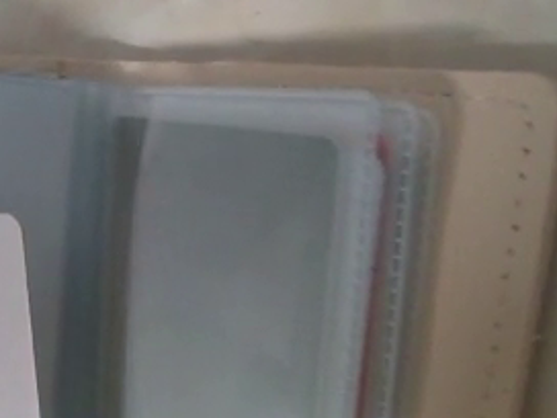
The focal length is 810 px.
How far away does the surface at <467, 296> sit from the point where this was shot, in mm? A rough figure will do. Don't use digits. One hundred six millimetres
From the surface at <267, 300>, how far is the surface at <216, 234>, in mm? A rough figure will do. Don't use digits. Fourteen millimetres
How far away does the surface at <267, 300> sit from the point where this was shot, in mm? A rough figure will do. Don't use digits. One hundred fourteen millimetres
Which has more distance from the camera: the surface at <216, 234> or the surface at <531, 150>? The surface at <216, 234>
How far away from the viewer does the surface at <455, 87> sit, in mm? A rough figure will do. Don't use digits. One hundred seven millimetres
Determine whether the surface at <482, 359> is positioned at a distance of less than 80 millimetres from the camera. No
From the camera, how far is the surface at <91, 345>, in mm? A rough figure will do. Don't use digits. One hundred forty-seven millimetres
